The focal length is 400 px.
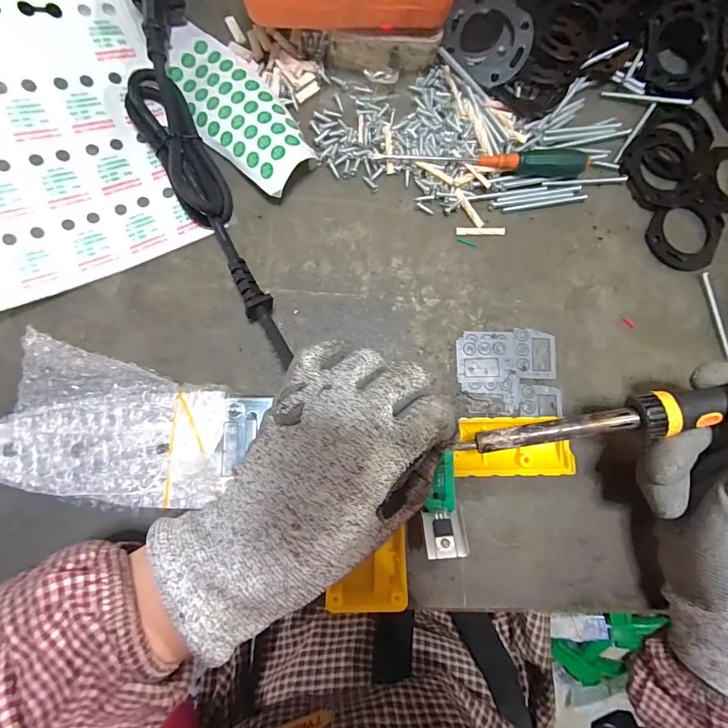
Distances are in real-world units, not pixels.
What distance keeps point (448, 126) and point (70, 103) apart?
248 millimetres

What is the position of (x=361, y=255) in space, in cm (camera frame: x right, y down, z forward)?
(-0.2, -7.5, 27.8)

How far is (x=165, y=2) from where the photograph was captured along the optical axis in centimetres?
26.4

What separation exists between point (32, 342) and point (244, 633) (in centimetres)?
18.6

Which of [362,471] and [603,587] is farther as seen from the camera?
[603,587]

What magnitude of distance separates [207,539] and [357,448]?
0.079 meters

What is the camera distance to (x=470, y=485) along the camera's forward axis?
264mm

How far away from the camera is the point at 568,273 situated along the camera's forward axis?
287 millimetres

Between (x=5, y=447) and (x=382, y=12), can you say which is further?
(x=382, y=12)

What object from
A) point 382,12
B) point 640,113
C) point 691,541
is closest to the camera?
point 691,541

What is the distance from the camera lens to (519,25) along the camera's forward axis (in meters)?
0.269

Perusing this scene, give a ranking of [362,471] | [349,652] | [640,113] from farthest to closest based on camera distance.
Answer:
[349,652], [640,113], [362,471]

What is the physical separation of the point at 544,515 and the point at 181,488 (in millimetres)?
226

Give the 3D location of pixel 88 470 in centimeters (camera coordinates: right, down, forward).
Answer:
(-15.1, 5.8, 22.0)

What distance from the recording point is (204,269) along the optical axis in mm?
266

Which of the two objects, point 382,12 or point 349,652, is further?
point 349,652

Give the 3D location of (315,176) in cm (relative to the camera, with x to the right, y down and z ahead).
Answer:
(-3.4, -13.1, 28.1)

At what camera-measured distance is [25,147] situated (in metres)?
0.247

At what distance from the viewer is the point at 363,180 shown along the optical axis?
0.926 feet

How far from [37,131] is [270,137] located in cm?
14.2

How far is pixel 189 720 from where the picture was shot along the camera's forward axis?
31.0 centimetres

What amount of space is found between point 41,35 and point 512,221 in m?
0.324

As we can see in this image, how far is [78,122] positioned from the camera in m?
0.259
